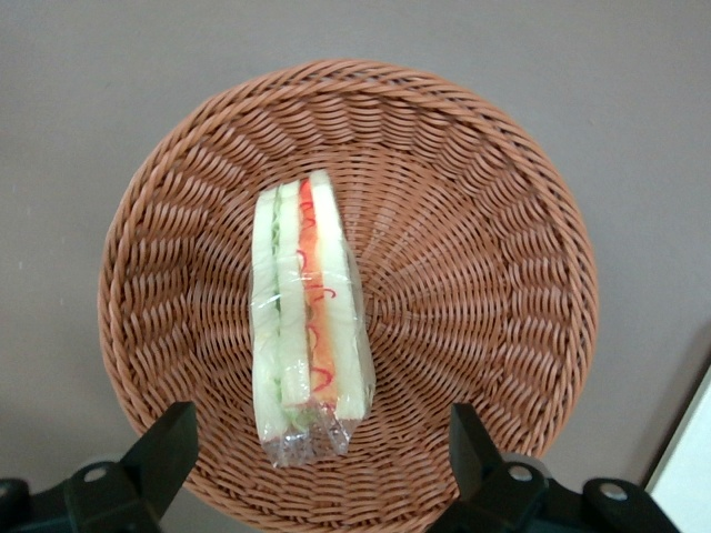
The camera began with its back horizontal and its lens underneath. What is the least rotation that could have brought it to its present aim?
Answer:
8°
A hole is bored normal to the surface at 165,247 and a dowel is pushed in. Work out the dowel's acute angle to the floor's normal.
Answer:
61°
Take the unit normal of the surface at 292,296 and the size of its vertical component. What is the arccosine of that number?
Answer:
43°
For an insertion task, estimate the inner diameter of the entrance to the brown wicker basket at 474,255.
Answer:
26.9 cm
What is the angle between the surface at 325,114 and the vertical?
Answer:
28°
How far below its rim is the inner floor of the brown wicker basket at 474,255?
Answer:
4.6 cm
